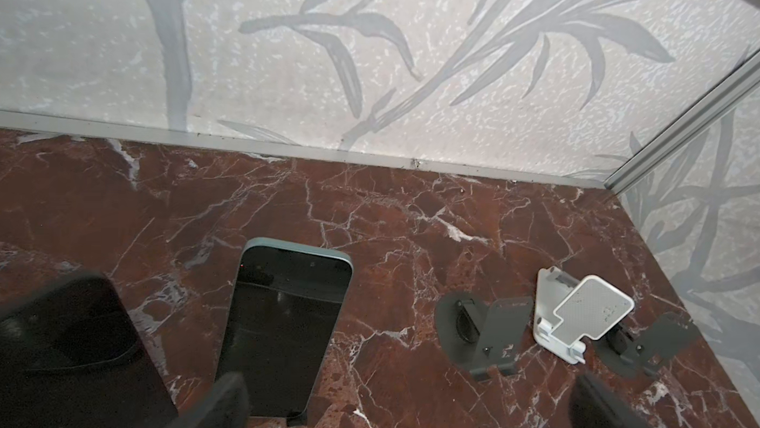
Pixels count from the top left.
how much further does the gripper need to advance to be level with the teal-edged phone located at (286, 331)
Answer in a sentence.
Projected onto the approach axis, the distance from the fingertips to the teal-edged phone located at (286, 331) comes to 12.1 centimeters.
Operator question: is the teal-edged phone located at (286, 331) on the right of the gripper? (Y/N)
N
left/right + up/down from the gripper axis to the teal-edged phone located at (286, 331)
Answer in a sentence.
In the tool frame, pointing the fingers straight at the teal-edged phone located at (286, 331) calls for a shift of 8.2 centimeters to the left and 10.6 centimeters down.
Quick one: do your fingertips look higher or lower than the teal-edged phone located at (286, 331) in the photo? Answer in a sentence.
In the photo, the fingertips appear lower than the teal-edged phone located at (286, 331).
